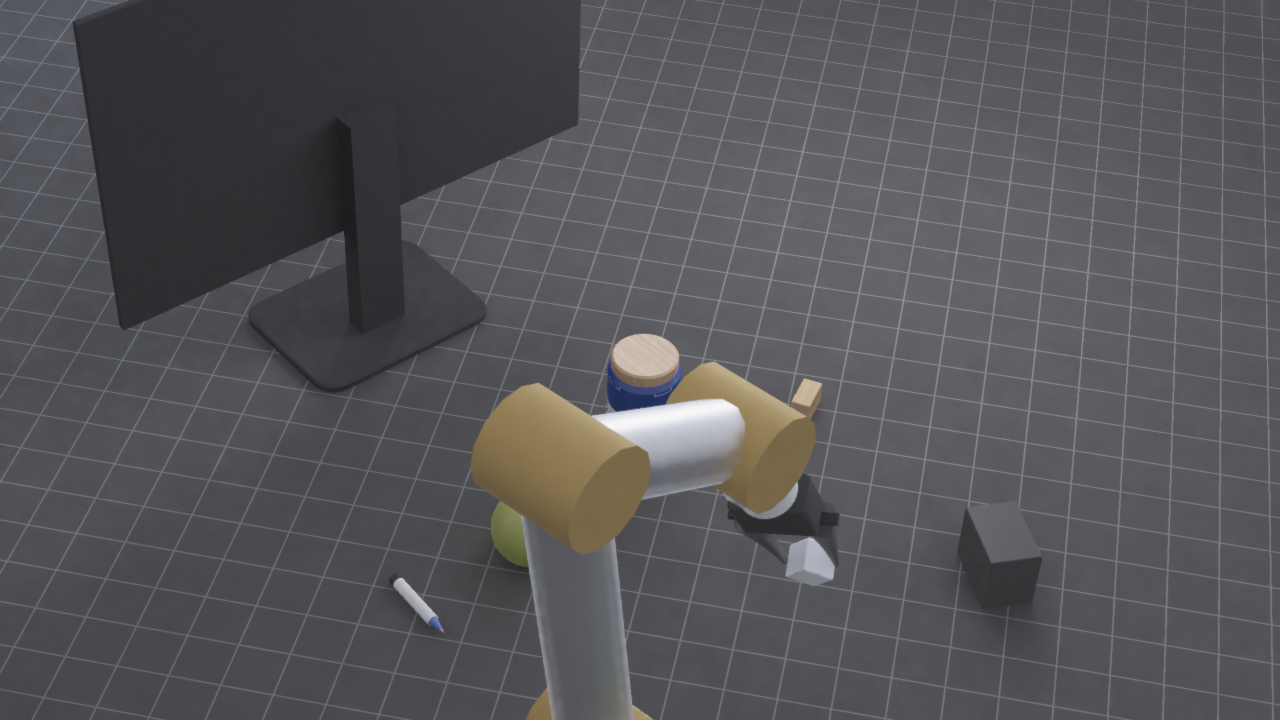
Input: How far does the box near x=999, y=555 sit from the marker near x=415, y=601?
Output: 55 centimeters.
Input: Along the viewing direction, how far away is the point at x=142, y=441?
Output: 227 centimeters.
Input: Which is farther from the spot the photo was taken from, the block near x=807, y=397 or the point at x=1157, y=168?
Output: The point at x=1157, y=168.
